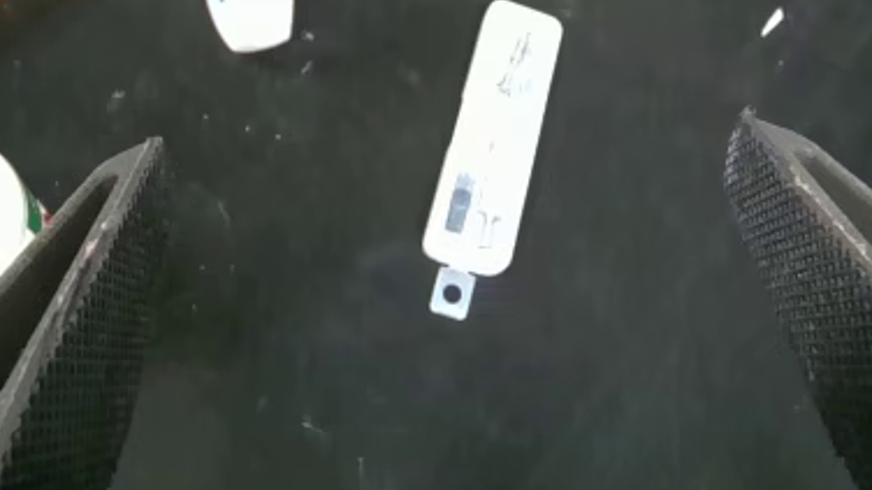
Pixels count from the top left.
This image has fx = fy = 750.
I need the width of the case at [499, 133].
Maybe 1.5 inches.
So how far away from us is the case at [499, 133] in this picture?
12.9 inches, roughly.
